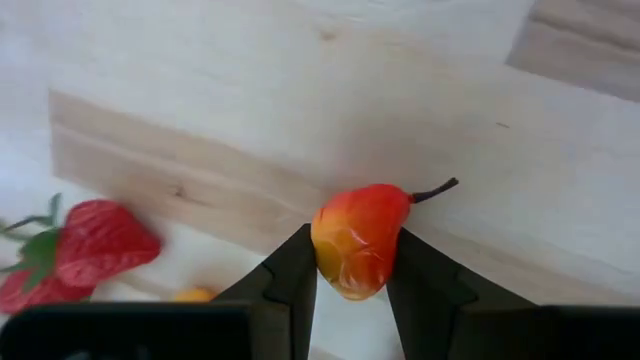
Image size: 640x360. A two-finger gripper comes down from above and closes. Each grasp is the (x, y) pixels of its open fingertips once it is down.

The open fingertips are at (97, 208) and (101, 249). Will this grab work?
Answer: No

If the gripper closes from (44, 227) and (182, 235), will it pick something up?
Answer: Yes

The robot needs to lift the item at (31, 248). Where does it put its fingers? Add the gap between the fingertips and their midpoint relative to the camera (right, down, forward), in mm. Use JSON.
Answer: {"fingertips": [[72, 177], [153, 287]], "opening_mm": 54, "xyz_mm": [-84, 22, 133]}

